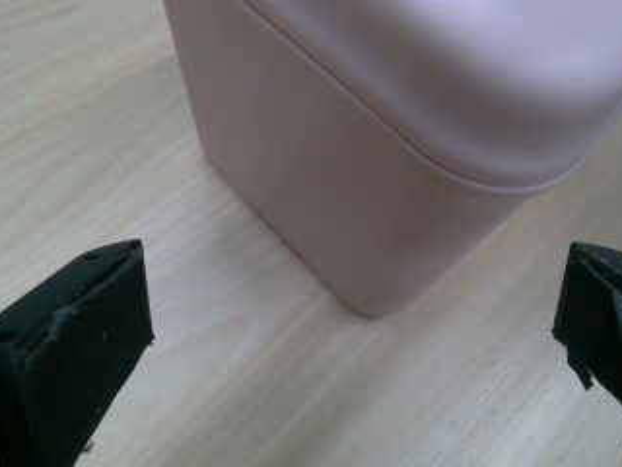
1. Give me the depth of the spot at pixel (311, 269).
216mm, roughly.
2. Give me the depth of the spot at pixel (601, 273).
76mm, roughly.
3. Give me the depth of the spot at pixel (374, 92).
97mm, roughly.
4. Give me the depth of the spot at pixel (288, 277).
213mm, roughly.
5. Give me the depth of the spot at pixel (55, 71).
261mm, roughly.
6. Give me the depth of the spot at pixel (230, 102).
164mm, roughly.
